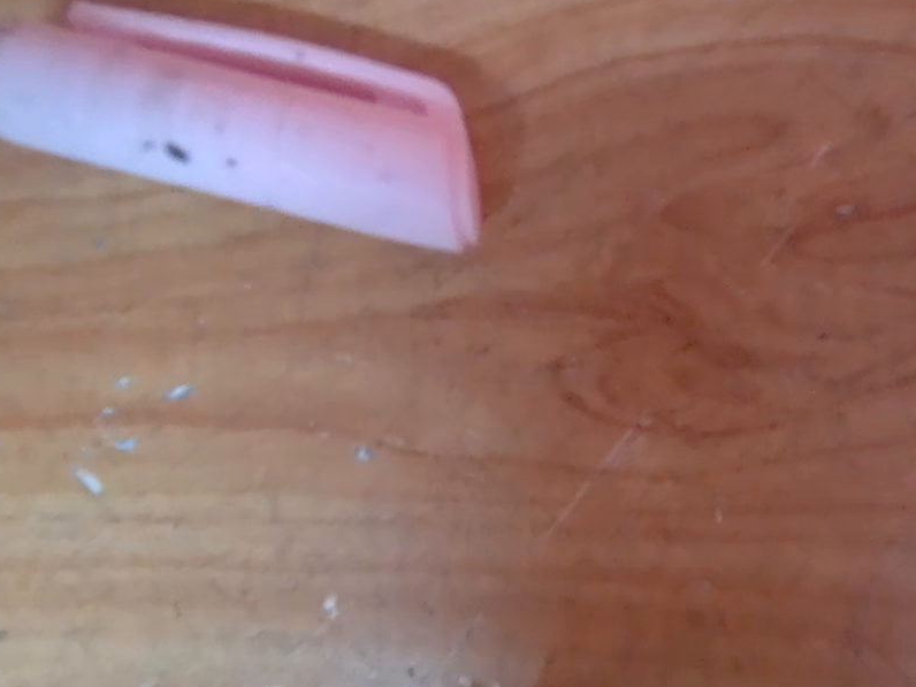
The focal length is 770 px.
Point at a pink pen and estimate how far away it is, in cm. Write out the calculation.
Location: (326, 136)
Edge pixels: (212, 192), (253, 31)
Size in the image = √((253 - 212)² + (192 - 31)²) = 166 px
Physical size ≈ 1.8 cm
Distance from the camera = focal length × physical size / size in the image = 770 × 1.8 / 166 = 8.3 cm
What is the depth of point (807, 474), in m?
0.090
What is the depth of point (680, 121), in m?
0.087
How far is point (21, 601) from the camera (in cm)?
10.7
